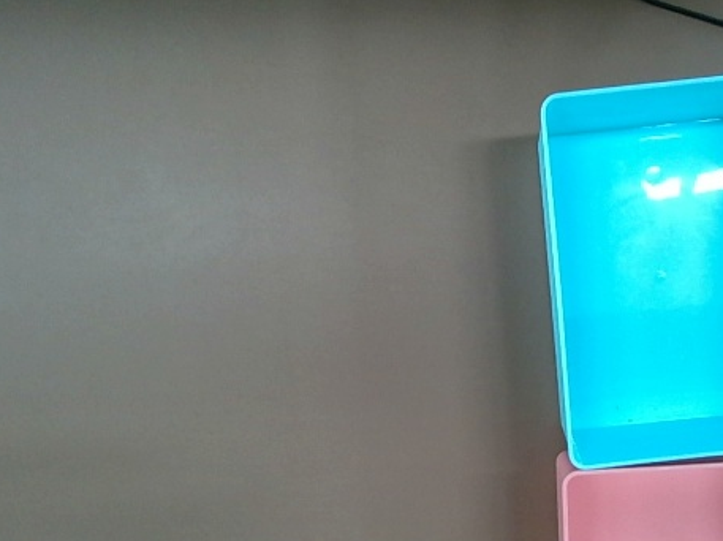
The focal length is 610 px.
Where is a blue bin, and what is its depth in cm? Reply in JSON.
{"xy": [692, 195], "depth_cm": 60.4}
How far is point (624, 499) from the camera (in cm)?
63.5
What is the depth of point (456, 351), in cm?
62.6
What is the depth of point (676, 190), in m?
0.604
